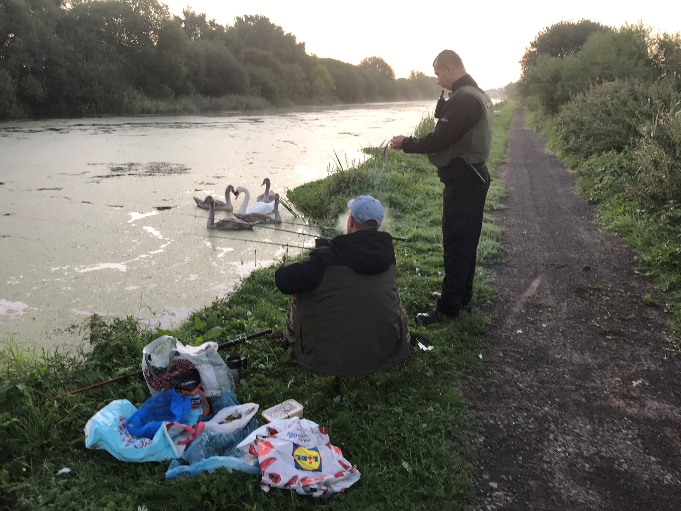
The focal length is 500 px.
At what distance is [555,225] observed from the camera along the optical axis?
752cm

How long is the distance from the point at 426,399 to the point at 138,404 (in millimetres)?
1866

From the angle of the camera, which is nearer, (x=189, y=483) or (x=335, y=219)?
(x=189, y=483)

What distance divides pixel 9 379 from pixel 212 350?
52.5 inches

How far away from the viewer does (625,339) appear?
408 centimetres

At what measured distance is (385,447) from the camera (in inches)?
112

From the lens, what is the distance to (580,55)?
936 inches

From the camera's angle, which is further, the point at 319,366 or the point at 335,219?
the point at 335,219

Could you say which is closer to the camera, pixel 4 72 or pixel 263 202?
pixel 263 202

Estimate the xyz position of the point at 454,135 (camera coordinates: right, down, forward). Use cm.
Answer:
(84, -88, 369)

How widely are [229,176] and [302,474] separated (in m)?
9.71

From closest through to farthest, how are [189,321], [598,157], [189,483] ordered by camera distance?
[189,483]
[189,321]
[598,157]

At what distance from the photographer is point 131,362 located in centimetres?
369

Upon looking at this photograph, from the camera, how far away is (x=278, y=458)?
8.29ft

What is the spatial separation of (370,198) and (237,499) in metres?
1.87

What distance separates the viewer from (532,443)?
113 inches

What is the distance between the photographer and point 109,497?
243 centimetres

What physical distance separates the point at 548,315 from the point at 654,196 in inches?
145

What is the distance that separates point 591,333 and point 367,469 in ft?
8.32

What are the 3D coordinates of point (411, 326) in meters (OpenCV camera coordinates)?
(0.60, 0.61, 4.25)

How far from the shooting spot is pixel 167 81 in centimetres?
3819

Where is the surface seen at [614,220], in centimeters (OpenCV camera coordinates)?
(396, -50, 718)

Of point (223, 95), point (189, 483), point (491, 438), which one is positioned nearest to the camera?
point (189, 483)
